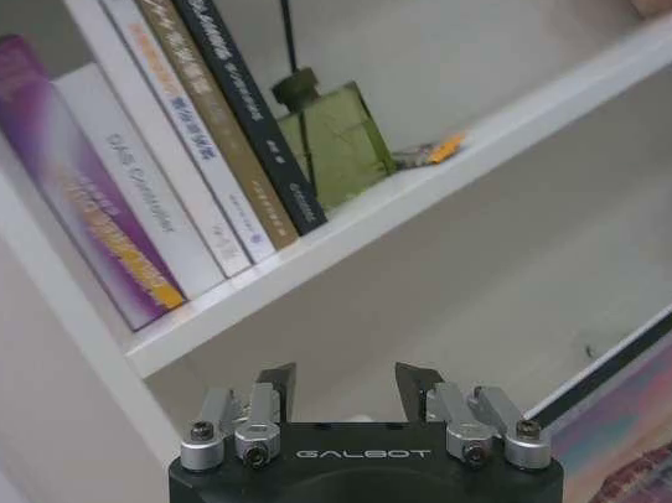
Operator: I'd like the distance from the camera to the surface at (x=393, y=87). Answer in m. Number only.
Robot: 0.573
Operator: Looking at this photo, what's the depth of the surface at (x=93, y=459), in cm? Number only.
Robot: 49.6
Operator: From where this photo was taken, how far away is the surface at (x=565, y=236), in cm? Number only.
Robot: 65.9
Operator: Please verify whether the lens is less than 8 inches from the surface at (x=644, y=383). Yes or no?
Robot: no
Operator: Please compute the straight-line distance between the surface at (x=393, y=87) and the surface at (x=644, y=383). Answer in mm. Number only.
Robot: 408
